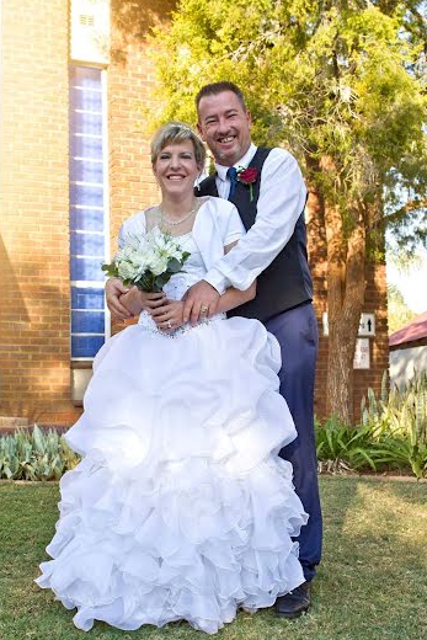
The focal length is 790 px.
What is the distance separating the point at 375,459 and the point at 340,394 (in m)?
2.49

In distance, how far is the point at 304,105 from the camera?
30.6ft

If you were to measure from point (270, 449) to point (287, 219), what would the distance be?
1092mm

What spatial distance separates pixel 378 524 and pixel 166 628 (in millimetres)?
2494

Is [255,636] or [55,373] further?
[55,373]

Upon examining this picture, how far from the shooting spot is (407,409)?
8.40 meters

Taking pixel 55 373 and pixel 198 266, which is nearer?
pixel 198 266

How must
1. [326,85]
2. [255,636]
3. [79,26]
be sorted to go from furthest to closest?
[79,26] → [326,85] → [255,636]

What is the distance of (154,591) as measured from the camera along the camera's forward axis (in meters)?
3.37

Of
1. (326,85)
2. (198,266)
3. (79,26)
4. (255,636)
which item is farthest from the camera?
(79,26)

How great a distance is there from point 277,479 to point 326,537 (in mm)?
1791

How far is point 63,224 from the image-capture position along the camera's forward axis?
10.4 metres

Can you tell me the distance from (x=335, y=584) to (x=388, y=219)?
269 inches

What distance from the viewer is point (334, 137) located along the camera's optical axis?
29.4 feet

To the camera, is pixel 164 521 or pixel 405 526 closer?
pixel 164 521

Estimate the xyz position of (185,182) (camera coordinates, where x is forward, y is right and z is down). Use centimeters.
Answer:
(384, -14, -66)

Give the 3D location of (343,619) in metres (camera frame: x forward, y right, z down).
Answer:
(3.48, 0.58, 1.33)

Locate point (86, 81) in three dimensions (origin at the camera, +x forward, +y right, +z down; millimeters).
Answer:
(11040, -1756, -3298)

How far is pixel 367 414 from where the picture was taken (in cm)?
867

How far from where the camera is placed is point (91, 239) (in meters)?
10.9

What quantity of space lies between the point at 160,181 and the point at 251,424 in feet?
4.24

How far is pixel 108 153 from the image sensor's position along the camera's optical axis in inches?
430

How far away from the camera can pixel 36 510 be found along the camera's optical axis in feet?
18.7
